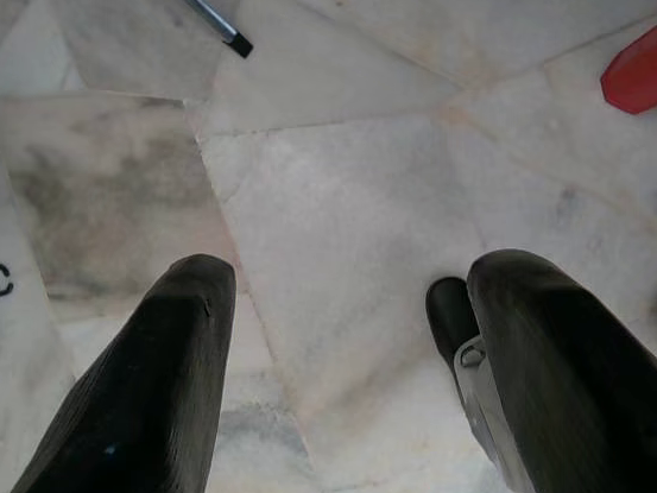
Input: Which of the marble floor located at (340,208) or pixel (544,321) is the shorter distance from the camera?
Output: Pixel (544,321) is the nearer one.
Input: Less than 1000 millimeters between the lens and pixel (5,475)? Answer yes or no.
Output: yes
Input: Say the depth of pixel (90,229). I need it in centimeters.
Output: Pixel (90,229) sits about 70.4 centimeters away.
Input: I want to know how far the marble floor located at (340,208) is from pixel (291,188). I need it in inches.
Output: 2.8 inches
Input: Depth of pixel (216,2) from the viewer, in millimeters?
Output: Depth: 672 millimeters.
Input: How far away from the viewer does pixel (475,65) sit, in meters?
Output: Its depth is about 0.626 meters.
